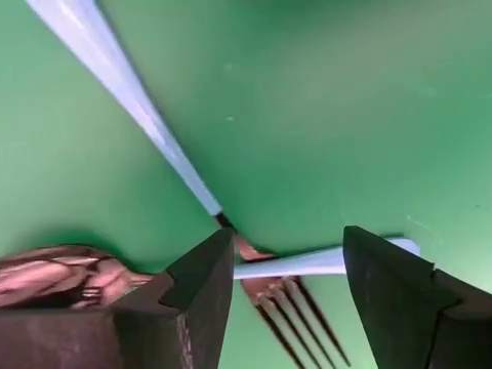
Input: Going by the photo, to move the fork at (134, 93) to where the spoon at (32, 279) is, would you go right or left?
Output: left
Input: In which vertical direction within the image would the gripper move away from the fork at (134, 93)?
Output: down
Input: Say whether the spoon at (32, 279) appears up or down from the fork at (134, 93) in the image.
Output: down
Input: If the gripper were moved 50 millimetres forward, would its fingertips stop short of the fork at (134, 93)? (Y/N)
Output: N
